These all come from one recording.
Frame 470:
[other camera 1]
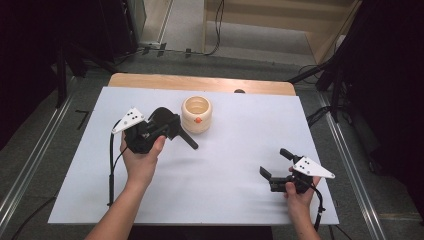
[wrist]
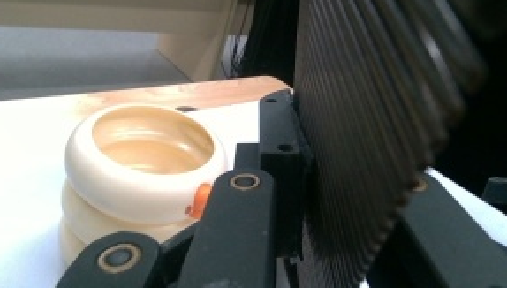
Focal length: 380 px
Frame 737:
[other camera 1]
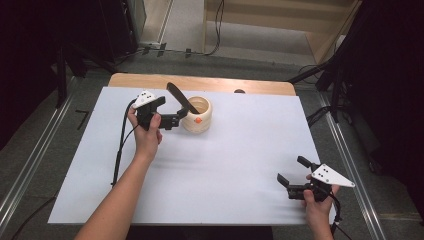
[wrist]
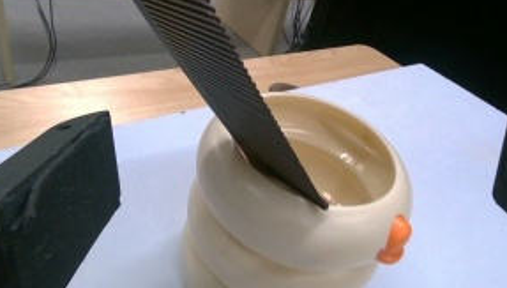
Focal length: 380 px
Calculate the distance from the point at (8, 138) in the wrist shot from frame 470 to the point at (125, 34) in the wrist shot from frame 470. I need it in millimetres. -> ~2196 millimetres
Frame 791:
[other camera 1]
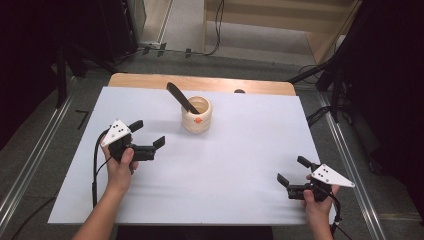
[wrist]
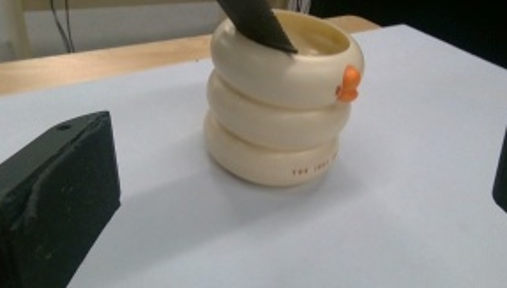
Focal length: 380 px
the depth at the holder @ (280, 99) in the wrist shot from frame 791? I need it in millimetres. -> ~225 millimetres
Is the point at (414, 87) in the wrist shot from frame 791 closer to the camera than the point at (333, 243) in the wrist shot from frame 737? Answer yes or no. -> No
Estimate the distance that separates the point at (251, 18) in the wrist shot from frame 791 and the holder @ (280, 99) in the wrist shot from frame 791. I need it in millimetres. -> ~49 millimetres
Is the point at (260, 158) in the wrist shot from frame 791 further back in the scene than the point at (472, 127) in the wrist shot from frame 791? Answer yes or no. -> No
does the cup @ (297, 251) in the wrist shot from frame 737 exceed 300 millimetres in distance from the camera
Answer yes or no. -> No
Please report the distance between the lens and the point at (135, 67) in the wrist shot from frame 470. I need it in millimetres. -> ~2039 millimetres
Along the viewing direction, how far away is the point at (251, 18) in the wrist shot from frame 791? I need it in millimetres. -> ~207 millimetres
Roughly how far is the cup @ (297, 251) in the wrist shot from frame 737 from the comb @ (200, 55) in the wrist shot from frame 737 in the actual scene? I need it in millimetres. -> ~86 millimetres
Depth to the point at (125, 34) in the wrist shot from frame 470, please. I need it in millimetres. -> ~2367 millimetres
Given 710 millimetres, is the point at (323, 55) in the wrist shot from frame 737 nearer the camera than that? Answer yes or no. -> Yes
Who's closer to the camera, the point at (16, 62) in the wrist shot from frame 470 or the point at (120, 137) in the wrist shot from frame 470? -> The point at (120, 137) in the wrist shot from frame 470
